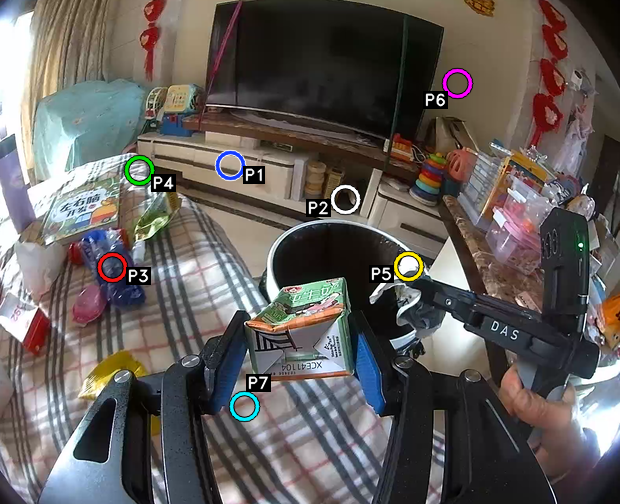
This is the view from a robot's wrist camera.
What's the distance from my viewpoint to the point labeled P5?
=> Close to 7.6 in.
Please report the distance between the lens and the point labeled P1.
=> I'd estimate 45.4 in.
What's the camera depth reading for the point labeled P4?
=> The point labeled P4 sits about 16.4 in away.
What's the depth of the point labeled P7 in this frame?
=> 6.3 in or so.
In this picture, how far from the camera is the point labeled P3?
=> Maybe 6.9 in.
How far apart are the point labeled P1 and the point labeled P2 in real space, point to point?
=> Around 24.8 in, point to point.
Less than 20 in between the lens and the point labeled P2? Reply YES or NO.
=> NO
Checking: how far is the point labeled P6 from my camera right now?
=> Roughly 35.3 in from the viewpoint.
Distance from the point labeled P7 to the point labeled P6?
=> About 60.5 in, straight-line.
